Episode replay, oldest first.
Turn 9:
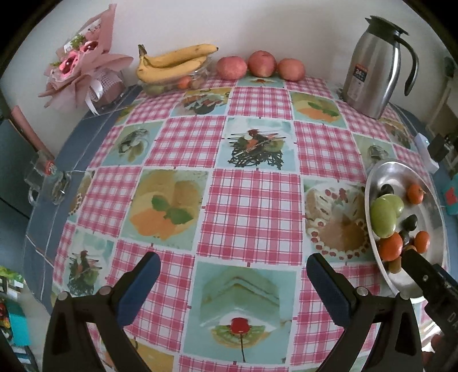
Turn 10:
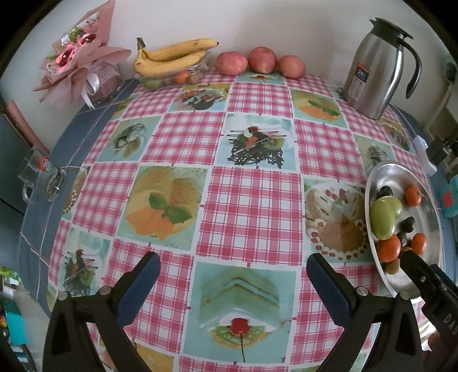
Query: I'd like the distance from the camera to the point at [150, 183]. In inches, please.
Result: 9.1
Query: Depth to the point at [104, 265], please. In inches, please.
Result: 7.2
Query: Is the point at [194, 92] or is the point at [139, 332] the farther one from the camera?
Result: point at [194, 92]
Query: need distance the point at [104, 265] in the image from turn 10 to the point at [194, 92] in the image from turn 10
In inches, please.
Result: 14.4
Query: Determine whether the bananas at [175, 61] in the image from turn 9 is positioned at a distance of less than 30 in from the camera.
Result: yes
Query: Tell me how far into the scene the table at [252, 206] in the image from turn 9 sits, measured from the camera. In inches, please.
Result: 8.5
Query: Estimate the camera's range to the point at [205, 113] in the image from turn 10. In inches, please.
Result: 11.3
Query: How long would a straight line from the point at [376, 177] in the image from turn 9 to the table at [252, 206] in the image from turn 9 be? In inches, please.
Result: 7.8
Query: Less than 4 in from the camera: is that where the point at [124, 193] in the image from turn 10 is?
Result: no
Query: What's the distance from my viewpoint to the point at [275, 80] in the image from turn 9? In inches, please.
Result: 14.3
